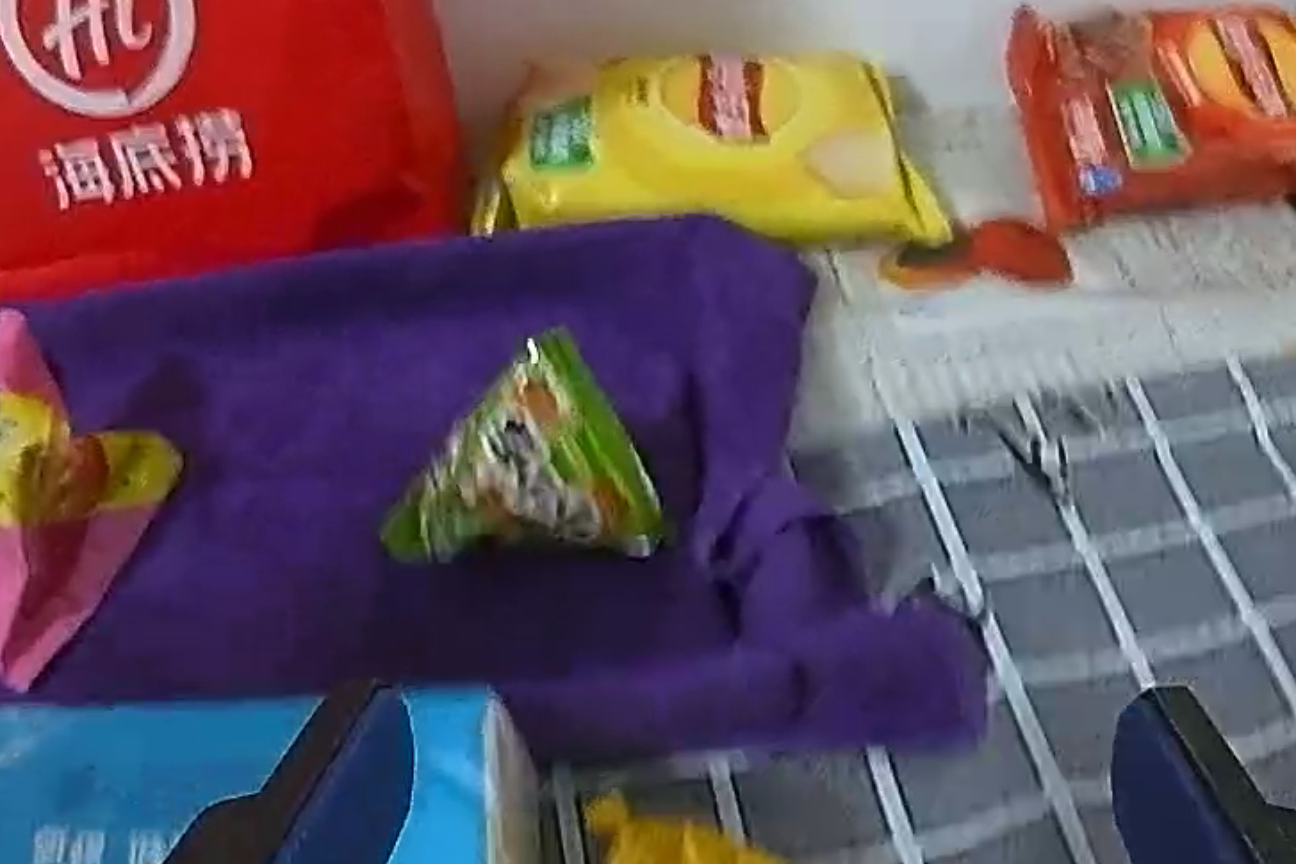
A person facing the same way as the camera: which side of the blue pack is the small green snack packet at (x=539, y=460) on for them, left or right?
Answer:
right
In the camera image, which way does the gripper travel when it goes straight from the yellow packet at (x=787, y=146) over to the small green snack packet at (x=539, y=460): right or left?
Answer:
left
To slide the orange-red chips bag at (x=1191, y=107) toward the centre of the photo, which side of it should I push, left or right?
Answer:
right
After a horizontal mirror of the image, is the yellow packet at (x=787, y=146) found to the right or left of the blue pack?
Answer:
left
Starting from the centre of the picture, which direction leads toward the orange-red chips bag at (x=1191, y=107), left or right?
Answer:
right
